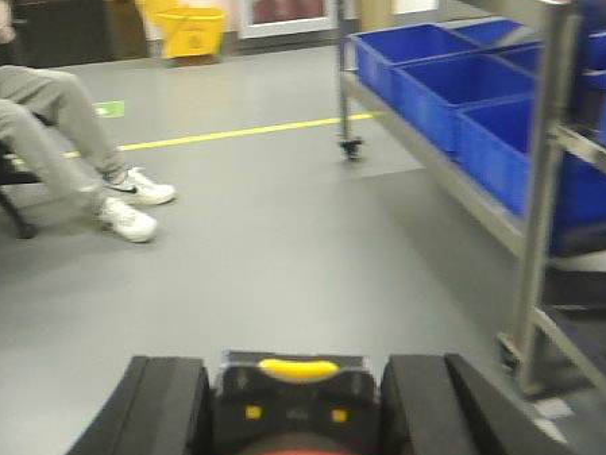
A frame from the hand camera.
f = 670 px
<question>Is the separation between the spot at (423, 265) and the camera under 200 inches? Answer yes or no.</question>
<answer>Yes.</answer>
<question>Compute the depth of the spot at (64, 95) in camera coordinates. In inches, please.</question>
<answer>The camera is 94.7 inches from the spot at (64, 95).</answer>
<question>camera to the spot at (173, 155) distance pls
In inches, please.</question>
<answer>117.9 inches from the camera.</answer>
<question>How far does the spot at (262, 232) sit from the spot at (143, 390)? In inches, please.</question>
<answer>87.2 inches</answer>
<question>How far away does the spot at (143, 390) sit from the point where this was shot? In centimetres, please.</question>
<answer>About 10.2 centimetres from the camera.</answer>
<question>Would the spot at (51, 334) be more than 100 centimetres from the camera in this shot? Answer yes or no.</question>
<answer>Yes.</answer>
